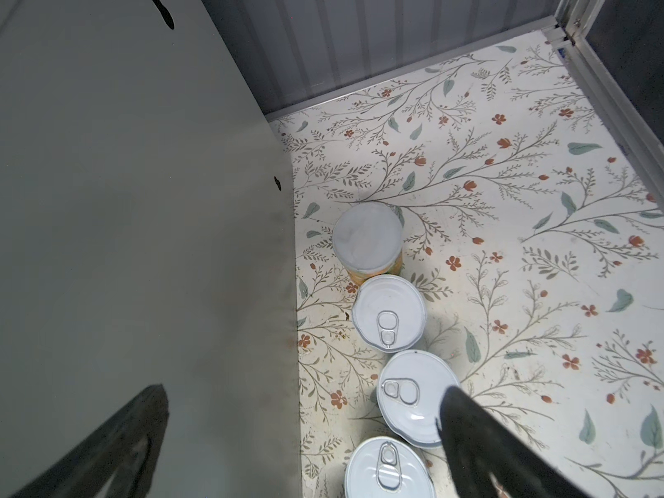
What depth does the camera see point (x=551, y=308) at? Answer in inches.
12.8in or so.

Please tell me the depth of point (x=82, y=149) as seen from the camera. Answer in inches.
Somewhere near 4.7in.

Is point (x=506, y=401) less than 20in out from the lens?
Yes.

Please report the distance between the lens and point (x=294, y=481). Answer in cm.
Maybe 29.8cm.

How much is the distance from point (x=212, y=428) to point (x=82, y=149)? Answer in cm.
Close to 17.3cm.

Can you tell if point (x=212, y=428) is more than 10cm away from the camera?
Yes.

